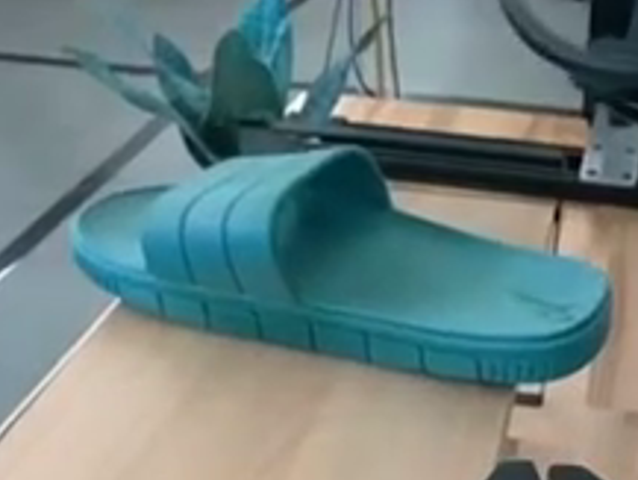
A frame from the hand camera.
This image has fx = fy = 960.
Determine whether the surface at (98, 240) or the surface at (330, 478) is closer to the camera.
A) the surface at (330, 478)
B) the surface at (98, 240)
A) the surface at (330, 478)
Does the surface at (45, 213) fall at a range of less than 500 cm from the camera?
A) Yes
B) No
A) Yes
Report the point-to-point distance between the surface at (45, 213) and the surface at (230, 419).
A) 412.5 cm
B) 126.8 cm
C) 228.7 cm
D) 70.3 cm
C) 228.7 cm
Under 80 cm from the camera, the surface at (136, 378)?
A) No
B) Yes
B) Yes
